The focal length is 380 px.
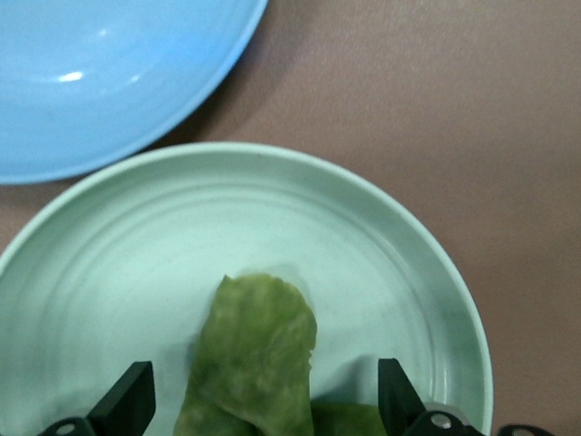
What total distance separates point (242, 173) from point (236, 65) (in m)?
0.046

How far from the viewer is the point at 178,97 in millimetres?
136

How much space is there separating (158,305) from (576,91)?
0.192 metres

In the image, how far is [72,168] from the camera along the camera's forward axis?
0.129 metres

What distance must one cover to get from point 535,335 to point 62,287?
7.75 inches

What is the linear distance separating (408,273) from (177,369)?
0.103 metres

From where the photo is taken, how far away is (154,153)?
0.126 metres

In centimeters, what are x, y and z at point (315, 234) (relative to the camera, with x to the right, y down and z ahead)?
(1.0, 0.7, 15.2)

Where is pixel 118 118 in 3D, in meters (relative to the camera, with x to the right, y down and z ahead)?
(-0.063, -0.036, 0.140)

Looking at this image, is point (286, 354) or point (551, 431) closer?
point (286, 354)

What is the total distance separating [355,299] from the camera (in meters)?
0.155

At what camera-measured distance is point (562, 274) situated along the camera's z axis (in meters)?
0.161

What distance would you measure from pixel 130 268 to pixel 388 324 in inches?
4.23

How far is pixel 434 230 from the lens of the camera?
15.8cm

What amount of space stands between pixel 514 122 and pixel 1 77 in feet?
0.670

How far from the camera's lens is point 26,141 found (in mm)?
138

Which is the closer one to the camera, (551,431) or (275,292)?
(275,292)

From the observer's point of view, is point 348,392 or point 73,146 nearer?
point 73,146

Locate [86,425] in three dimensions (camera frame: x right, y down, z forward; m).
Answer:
(-0.057, 0.058, 0.104)

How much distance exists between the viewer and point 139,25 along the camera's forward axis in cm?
14.7

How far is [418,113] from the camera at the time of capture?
0.155 metres
